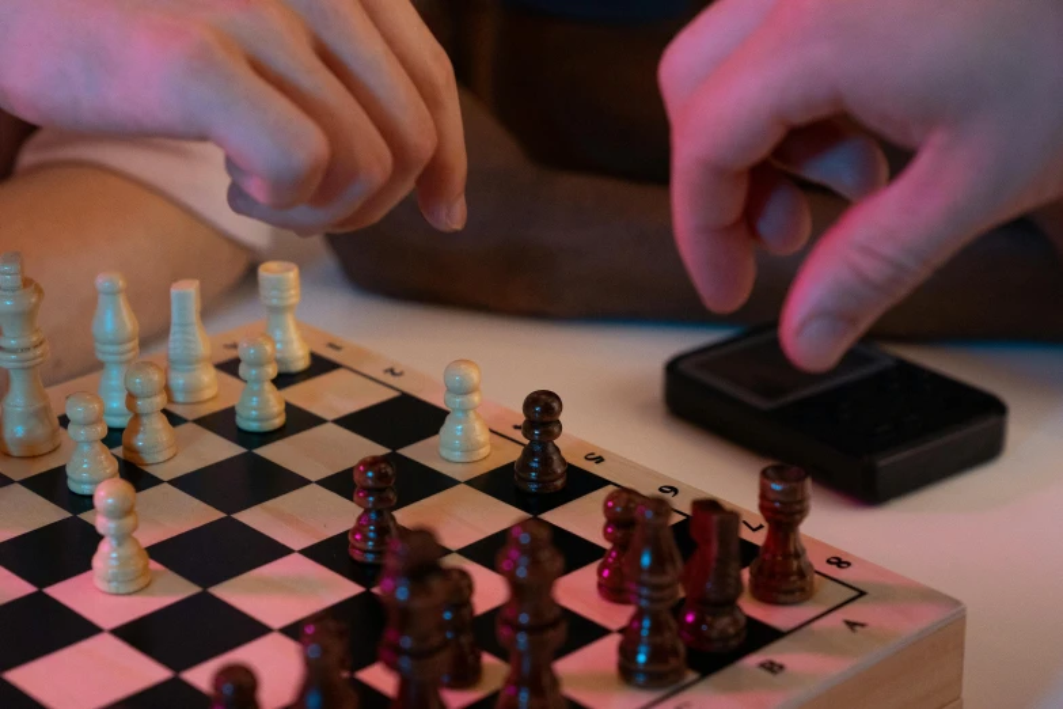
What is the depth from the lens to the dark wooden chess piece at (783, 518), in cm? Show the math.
Opposite edges: (782, 463), (781, 605)
Real size parallel to the image plane ≈ 4.9 cm
Size in the image = √((782 - 781)² + (605 - 463)²) = 142 px
Focal length ≈ 2680 px
Distance = focal length · real size / size in the image = 2680 · 4.9 / 142 = 92.5 cm
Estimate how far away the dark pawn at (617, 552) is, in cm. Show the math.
Opposite edges: (624, 487), (613, 602)
Real size parallel to the image plane ≈ 4.1 cm
Size in the image = √((624 - 613)² + (602 - 487)²) = 116 px
Distance = focal length · real size / size in the image = 2680 · 4.1 / 116 = 94.7 cm
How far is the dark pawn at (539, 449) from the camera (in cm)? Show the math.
Opposite edges: (541, 389), (540, 495)
Real size parallel to the image plane ≈ 4.0 cm
Size in the image = √((541 - 540)² + (495 - 389)²) = 106 px
Distance = focal length · real size / size in the image = 2680 · 4.0 / 106 = 101.1 cm
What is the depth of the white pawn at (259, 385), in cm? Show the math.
Opposite edges: (260, 335), (260, 433)
Real size parallel to the image plane ≈ 3.9 cm
Size in the image = 433 - 335 = 98 px
Distance = focal length · real size / size in the image = 2680 · 3.9 / 98 = 106.7 cm
